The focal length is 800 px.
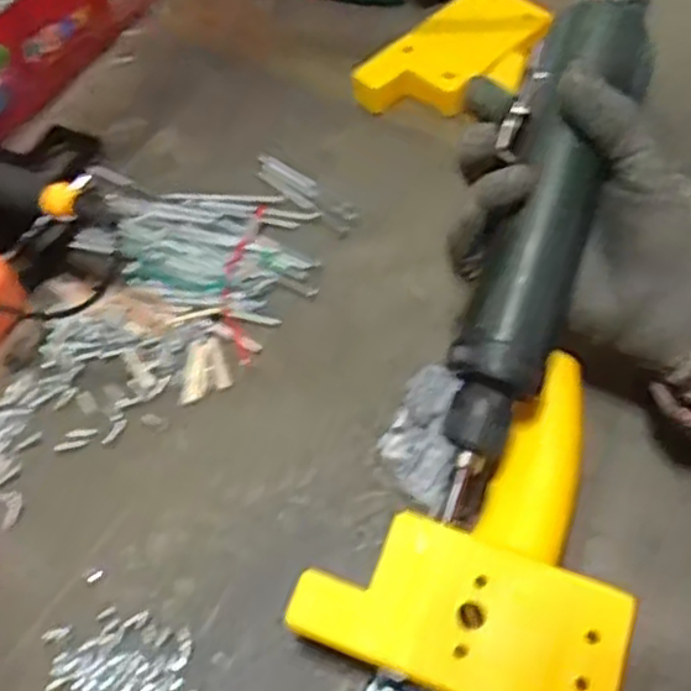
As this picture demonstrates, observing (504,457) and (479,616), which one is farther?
(504,457)

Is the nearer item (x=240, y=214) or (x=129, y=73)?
(x=240, y=214)

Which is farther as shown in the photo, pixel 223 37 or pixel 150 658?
pixel 223 37

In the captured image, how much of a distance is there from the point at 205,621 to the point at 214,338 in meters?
0.146

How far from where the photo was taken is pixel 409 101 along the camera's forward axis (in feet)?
1.658

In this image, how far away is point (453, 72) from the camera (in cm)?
49.1

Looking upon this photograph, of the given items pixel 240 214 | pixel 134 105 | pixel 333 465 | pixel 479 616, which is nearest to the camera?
pixel 479 616

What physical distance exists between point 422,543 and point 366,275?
0.583 ft

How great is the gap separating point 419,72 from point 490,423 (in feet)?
0.862

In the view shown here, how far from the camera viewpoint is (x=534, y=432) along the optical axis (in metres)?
0.360

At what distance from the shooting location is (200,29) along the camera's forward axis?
54.6cm

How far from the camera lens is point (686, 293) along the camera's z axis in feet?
1.132

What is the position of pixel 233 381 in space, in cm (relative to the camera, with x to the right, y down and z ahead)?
(-6.0, 1.9, 42.6)

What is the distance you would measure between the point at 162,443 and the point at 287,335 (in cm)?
8.8

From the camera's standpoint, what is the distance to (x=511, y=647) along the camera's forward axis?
0.315 metres

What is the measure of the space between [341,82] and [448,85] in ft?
0.252

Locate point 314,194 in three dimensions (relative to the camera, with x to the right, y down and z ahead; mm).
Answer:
(-19, -91, 480)

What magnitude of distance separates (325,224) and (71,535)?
0.218 meters

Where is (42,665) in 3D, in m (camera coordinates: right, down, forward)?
(-0.135, 0.142, 0.360)

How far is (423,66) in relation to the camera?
49.8cm

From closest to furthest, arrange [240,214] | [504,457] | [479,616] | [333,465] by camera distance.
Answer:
1. [479,616]
2. [504,457]
3. [333,465]
4. [240,214]

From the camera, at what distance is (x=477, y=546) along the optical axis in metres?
0.332

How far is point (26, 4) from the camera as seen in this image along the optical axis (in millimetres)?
477
